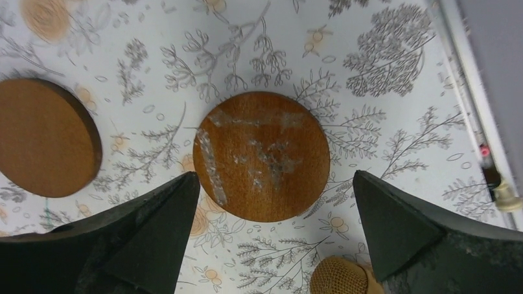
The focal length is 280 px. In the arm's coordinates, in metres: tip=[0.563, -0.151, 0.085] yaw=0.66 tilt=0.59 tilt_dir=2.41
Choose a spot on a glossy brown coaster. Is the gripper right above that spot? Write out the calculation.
Glossy brown coaster: pixel (262, 156)
Where the gripper would land: (287, 140)
Error right in the picture ≈ -0.020 m
Error up in the picture ≈ -0.014 m
Picture right, in the arm's axes = (cos(yaw), sin(yaw)) = (cos(0.66), sin(0.66)) = (0.790, 0.613)
Picture up, in the arm's axes = (-sin(yaw), cos(yaw)) = (-0.613, 0.790)
Move = error right × picture right + error up × picture up = -0.020 × (0.790, 0.613) + (-0.014) × (-0.613, 0.790) = (-0.007, -0.023) m
Goal = tip + move = (0.563, -0.151) + (-0.007, -0.023) = (0.556, -0.174) m
Length of the move = √((-0.007)² + (-0.023)²) = 0.024 m
Lined up (within 0.02 m)? 0.024 ≥ 0.02, so no
